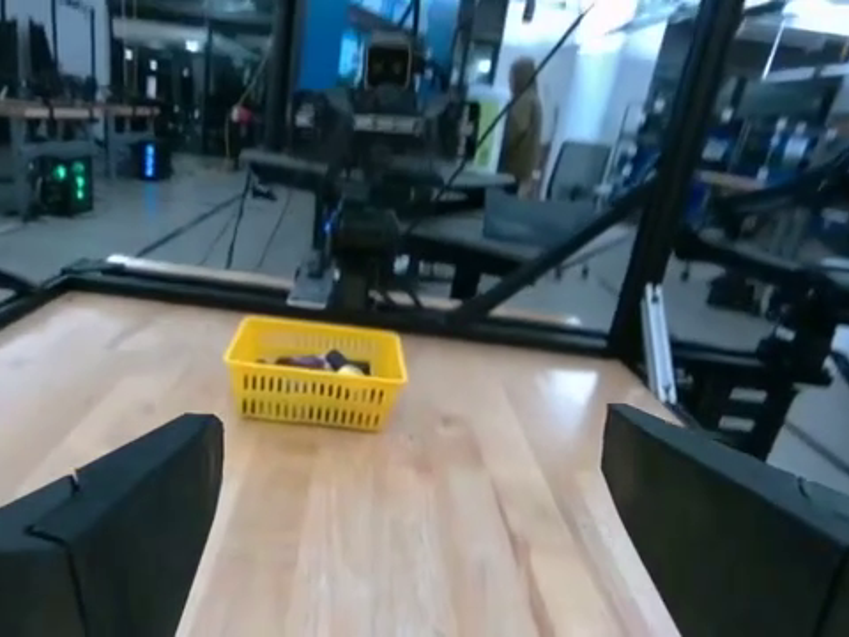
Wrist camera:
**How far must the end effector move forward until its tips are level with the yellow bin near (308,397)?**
approx. 33.1 cm

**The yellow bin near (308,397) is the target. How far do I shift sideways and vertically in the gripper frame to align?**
left: 5.3 cm and down: 16.4 cm

